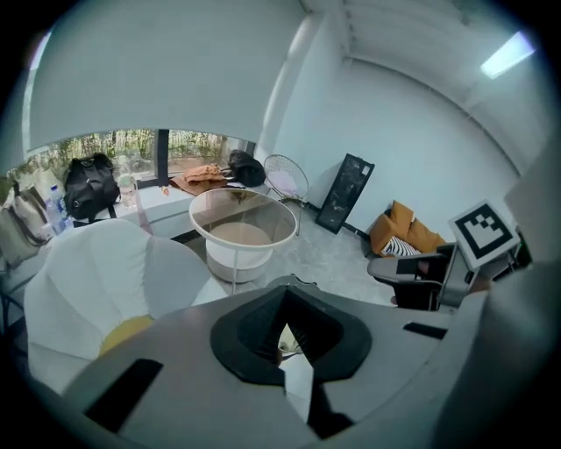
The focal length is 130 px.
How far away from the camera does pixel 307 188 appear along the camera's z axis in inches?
56.88

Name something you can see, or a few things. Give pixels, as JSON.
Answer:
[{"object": "cream garment", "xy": [287, 341]}]

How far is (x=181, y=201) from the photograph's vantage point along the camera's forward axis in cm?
72.6

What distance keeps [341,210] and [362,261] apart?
731mm

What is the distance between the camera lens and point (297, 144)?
61.47 inches

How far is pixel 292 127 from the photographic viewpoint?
1.283 meters

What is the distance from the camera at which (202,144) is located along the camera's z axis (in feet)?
3.127

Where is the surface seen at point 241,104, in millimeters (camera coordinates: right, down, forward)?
(-343, -984, 858)

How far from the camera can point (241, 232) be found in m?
0.937

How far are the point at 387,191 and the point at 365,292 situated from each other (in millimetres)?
1505

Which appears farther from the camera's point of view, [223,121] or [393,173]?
[393,173]

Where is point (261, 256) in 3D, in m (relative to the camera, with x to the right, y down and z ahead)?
(-0.132, 0.213, 0.810)

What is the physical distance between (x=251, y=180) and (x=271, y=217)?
1.479 feet

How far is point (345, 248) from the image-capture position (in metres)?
1.587

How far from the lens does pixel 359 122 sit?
149.4cm

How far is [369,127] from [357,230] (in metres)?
1.613

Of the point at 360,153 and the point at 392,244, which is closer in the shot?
the point at 392,244
